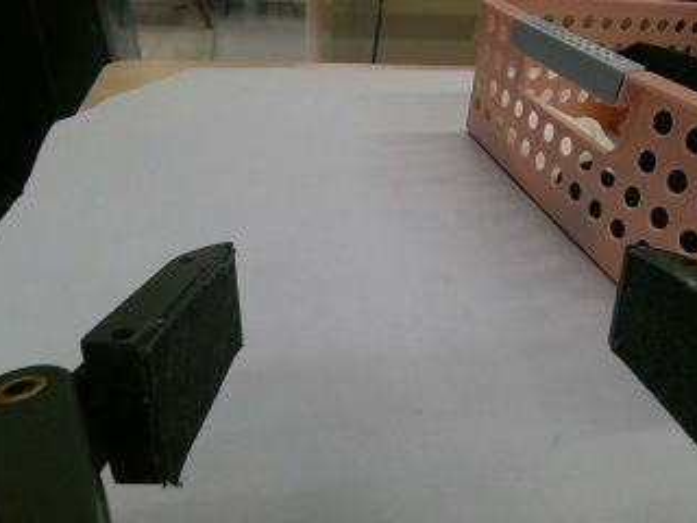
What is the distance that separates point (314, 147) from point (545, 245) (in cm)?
14.7

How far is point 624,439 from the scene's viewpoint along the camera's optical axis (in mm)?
142

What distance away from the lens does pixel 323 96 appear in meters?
0.353

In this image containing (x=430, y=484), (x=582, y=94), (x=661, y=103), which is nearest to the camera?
(x=430, y=484)

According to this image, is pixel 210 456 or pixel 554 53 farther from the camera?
pixel 554 53

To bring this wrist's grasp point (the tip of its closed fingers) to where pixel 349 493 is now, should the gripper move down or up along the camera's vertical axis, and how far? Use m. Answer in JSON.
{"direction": "down", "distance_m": 0.061}

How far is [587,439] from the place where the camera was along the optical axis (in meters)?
0.142

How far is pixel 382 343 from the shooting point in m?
0.170

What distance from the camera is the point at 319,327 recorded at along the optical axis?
0.574 ft

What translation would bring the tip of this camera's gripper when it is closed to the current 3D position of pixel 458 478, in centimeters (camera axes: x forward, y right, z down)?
(2.1, 1.4, 5.9)

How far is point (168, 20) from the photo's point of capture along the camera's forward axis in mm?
2898

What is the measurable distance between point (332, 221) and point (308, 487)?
128 mm

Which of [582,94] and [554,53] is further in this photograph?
[582,94]

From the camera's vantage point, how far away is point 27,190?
23.3 cm

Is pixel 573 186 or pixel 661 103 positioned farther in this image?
pixel 573 186

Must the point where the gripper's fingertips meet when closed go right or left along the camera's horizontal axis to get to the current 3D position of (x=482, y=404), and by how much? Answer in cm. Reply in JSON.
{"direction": "right", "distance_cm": 2.7}

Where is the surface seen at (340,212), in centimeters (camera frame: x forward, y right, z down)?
(23.4, -0.3, -2.4)

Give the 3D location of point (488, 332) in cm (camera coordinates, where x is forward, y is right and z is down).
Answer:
(17.6, 5.3, 2.7)

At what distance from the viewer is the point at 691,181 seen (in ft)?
0.515

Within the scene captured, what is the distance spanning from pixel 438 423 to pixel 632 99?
0.136m

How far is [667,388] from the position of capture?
3.33 inches

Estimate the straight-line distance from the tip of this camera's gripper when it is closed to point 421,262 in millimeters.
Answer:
97

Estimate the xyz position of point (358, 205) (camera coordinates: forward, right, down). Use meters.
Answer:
(0.239, 0.005, -0.028)

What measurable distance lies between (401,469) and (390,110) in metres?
0.266

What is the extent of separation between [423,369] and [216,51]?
266.6 cm

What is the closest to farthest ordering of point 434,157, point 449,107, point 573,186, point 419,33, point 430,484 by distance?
point 430,484, point 573,186, point 434,157, point 449,107, point 419,33

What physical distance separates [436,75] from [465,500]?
360mm
